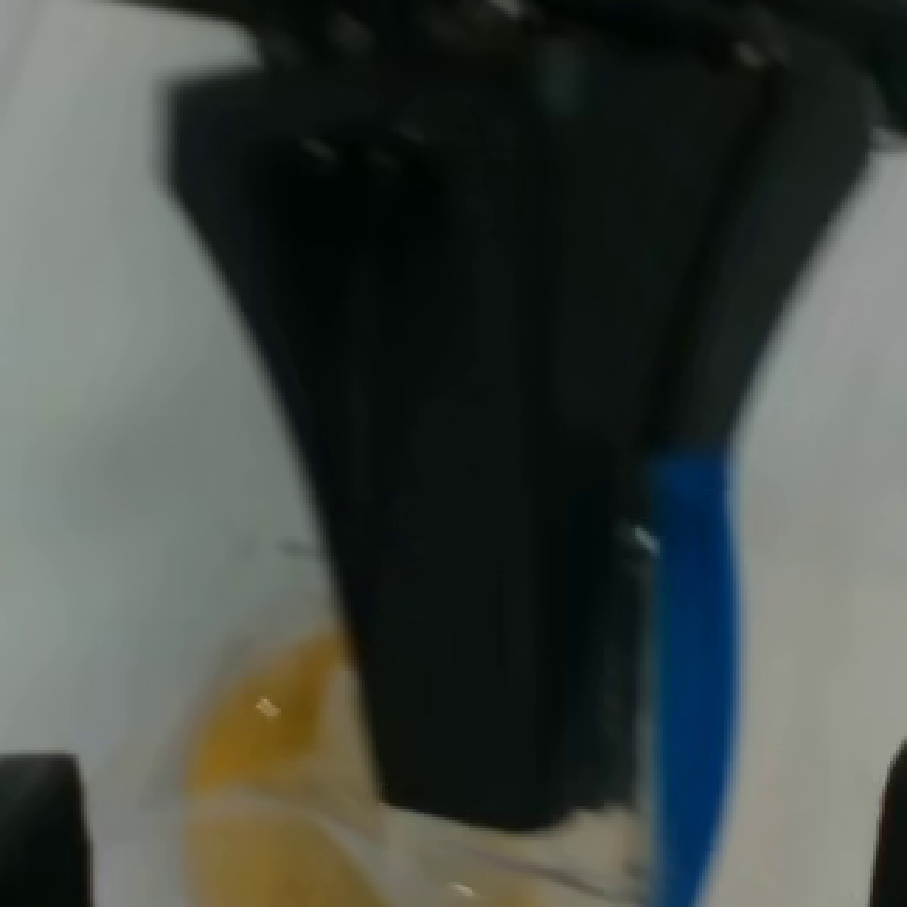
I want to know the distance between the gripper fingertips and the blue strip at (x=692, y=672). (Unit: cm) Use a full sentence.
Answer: The straight-line distance between the gripper tips and the blue strip at (x=692, y=672) is 5.2cm.
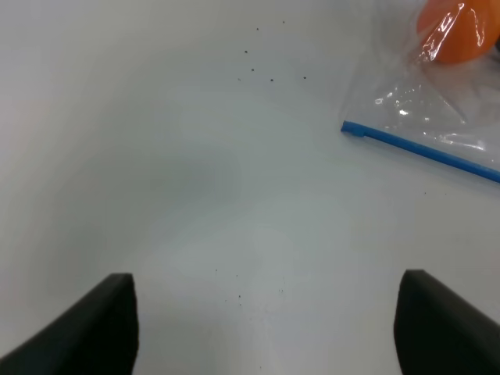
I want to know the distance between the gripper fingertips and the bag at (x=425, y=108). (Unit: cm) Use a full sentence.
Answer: The straight-line distance between the gripper tips and the bag at (x=425, y=108) is 39.7cm.
